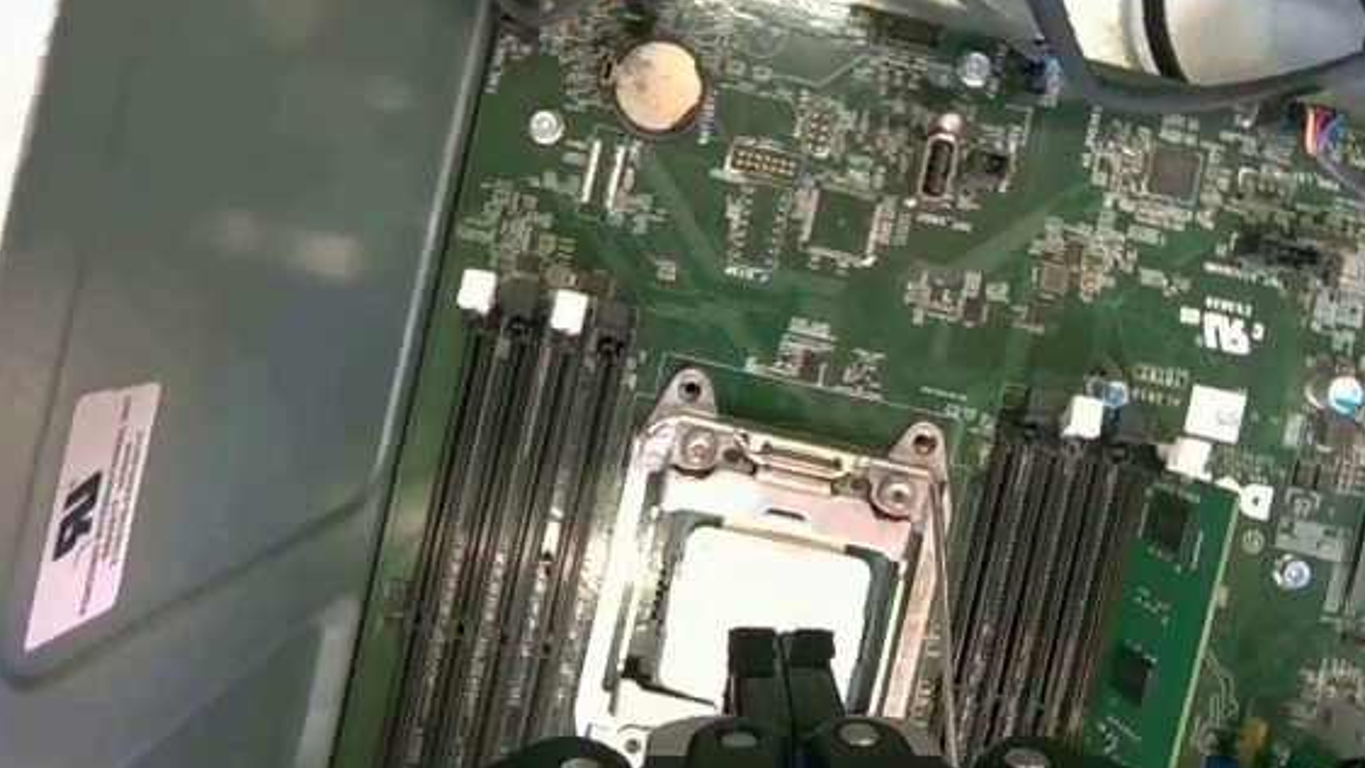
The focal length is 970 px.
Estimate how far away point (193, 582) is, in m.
0.144
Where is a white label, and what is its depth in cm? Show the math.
Position in the image: (110, 428)
Endpoints: (68, 631), (118, 390)
Size in pixels = sqrt((118 - 68)**2 + (631 - 390)**2) = 246 px
True size ~ 3.0 cm
Depth = focal length * true size / size in pixels = 970 * 3.0 / 246 = 11.8 cm
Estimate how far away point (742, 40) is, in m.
0.225
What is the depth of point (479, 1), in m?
0.213
